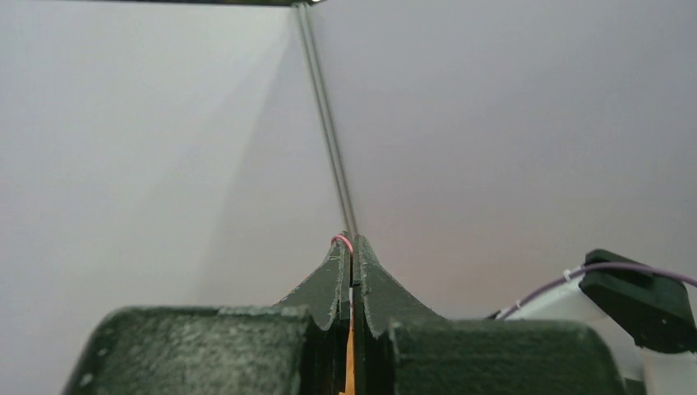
The distance from the camera to the spot at x=551, y=39 is 678 millimetres.
Seen from the camera, the spot at x=538, y=173 lies at a depth of 774 millimetres.
The spot at x=47, y=137 sits 505 millimetres from the camera.
